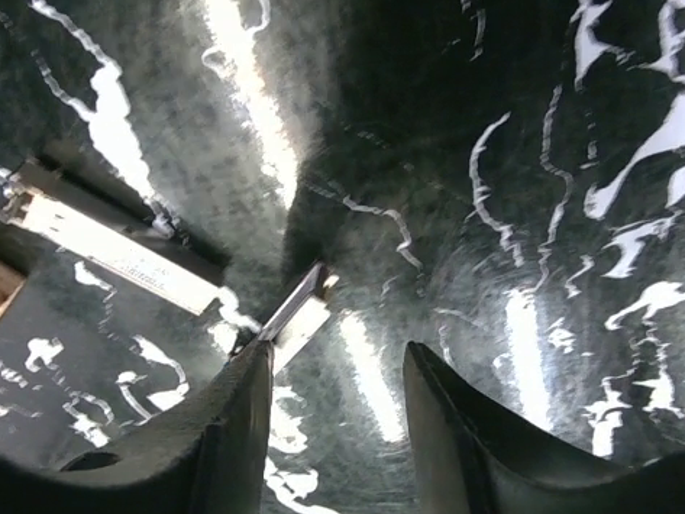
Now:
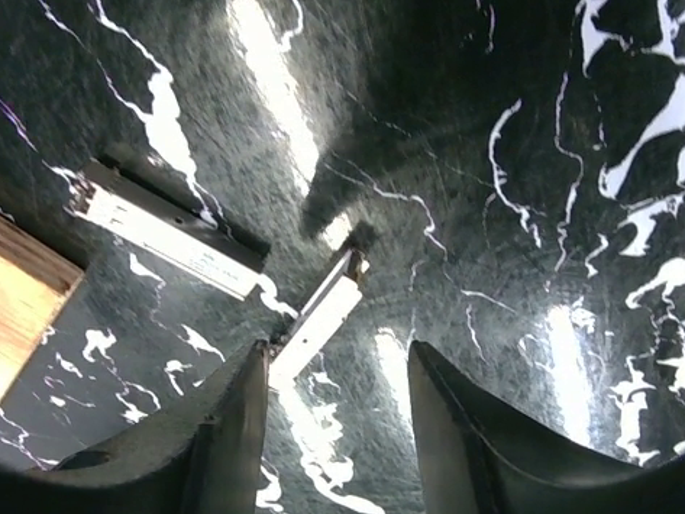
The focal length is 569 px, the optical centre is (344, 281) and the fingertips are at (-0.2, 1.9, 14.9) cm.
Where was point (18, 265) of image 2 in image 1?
out of view
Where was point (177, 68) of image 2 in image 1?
[124, 63]
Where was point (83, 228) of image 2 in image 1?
[20, 234]
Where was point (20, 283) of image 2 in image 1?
out of view
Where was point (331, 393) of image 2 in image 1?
[295, 407]
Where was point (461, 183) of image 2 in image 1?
[439, 198]
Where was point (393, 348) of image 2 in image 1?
[361, 364]
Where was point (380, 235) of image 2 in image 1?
[350, 249]
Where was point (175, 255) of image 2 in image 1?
[124, 266]
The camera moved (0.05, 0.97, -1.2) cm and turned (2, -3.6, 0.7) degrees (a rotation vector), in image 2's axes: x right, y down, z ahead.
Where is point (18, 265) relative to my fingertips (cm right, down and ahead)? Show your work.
Same point in image 1: out of view, so can't triangulate
Depth: about 17.2 cm
Right of the camera = (x - centre x) * depth / focal length = (18 - 344) * 17.2 / 569 = -9.9 cm
Down from the camera = (y - centre y) * depth / focal length = (265 - 281) * 17.2 / 569 = -0.5 cm
Offset = (right, down, depth) - fingertips = (-9.9, -0.5, 17.2) - (-0.2, 1.9, 14.9) = (-9.7, -2.4, 2.3) cm
Is that point where the fingertips would close? no
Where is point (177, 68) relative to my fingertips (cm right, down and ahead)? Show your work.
Same point in image 1: (124, 63)
Lens distortion: small
Corrected for the turn = (124, 63) rotated by (-2, 3.6, -0.7) degrees = (164, 92)
Parallax in y = 92 - 68 = 24 px
Pixels from centre = 92 - 281 = -189 px
Depth = (focal length * move down - pixels from centre * move ahead) / parallax = (569 * 0.97 - (-189) * (-1.2)) / 24 = (551.93 - 226.8) / 24 = 325.13 / 24 = 13.5 cm
Right of the camera = (x - centre x) * depth / focal length = (177 - 344) * 13.5 / 569 = -4.0 cm
Down from the camera = (y - centre y) * depth / focal length = (68 - 281) * 13.5 / 569 = -5.1 cm
Offset = (right, down, depth) - fingertips = (-4.0, -5.1, 13.5) - (-0.2, 1.9, 14.9) = (-3.8, -7.0, -1.4) cm
Is that point where the fingertips would close? no
